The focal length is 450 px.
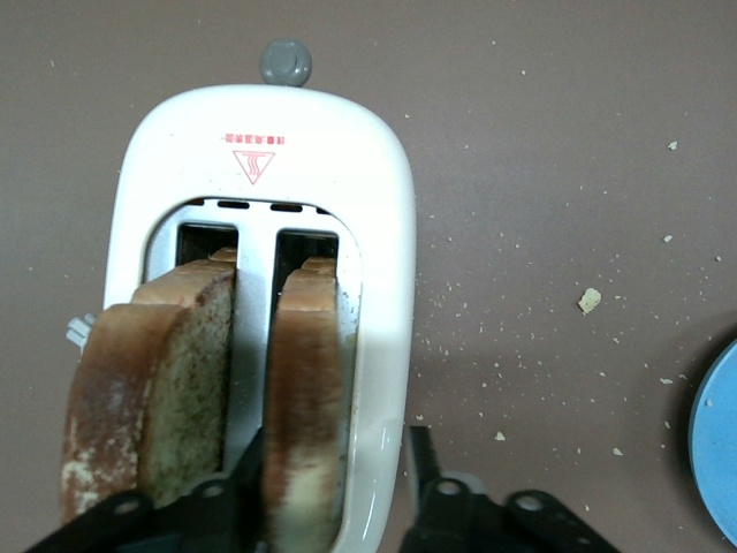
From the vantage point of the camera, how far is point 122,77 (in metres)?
0.343

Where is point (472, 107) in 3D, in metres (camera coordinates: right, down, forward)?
(0.076, -0.131, 0.335)

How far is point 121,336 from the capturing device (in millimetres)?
119

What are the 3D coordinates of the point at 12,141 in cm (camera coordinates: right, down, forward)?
(-28.2, -11.0, 34.6)

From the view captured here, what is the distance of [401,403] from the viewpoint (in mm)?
188

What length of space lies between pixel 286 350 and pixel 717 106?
381mm

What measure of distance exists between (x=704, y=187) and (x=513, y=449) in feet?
0.799

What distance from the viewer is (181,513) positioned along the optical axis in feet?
0.358

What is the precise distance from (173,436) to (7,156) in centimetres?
34.7

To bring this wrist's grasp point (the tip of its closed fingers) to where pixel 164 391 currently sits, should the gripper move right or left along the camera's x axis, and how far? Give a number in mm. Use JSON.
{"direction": "left", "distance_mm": 45}

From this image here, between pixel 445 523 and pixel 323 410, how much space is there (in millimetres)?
42

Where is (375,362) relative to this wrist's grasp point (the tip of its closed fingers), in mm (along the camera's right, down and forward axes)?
(12, -30, 14)

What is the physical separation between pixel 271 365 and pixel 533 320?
0.263m

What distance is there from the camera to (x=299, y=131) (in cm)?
17.7

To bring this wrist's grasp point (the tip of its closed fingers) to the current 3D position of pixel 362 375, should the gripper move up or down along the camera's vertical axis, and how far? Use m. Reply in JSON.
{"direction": "up", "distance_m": 0.025}

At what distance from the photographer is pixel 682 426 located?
1.089 ft

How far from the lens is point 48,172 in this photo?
34.6 cm

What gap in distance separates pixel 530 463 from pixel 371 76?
0.317 m

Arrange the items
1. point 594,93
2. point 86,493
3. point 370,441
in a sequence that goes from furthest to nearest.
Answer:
point 594,93 > point 370,441 > point 86,493

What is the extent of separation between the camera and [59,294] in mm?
346

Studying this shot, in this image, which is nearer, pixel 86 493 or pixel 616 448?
pixel 86 493

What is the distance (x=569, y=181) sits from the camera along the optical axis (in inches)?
13.14

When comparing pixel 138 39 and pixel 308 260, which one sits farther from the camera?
pixel 138 39

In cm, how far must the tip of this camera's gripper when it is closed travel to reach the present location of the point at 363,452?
1.6

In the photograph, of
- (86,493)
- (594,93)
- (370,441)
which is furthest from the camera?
(594,93)

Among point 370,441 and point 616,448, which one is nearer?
point 370,441

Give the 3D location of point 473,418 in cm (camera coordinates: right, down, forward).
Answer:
(7.7, 10.4, 33.7)
